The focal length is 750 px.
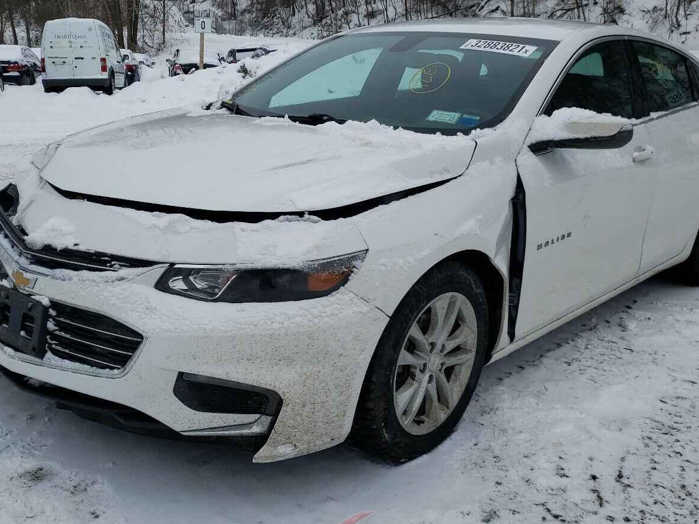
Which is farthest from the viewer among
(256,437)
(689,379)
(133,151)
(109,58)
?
(109,58)

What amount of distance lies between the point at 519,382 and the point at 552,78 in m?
1.29

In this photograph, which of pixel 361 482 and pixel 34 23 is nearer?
pixel 361 482

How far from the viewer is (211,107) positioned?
12.2ft

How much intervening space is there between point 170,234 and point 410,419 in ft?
3.36

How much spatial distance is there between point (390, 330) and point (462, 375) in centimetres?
55

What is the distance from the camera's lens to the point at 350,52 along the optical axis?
12.3ft

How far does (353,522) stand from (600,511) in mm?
787

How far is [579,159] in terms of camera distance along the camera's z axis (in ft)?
10.2

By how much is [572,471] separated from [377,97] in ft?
5.60

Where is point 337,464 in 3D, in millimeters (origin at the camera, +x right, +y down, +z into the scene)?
(-44, 707, 2629)

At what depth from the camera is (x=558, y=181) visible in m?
2.99

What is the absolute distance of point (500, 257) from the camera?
274 cm

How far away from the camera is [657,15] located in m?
33.6

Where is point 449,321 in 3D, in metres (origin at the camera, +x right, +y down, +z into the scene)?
(0.34, 0.21, 2.62)

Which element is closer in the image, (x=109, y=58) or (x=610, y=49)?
(x=610, y=49)

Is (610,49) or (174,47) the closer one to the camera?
(610,49)

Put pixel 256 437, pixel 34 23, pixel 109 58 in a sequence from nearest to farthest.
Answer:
1. pixel 256 437
2. pixel 109 58
3. pixel 34 23

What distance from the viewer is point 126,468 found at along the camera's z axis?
2.49 meters

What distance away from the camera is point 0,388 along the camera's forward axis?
9.69 feet

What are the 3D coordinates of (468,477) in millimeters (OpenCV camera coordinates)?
(398, 727, 2553)

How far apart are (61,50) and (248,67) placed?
194 inches

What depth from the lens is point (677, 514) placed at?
95.4 inches
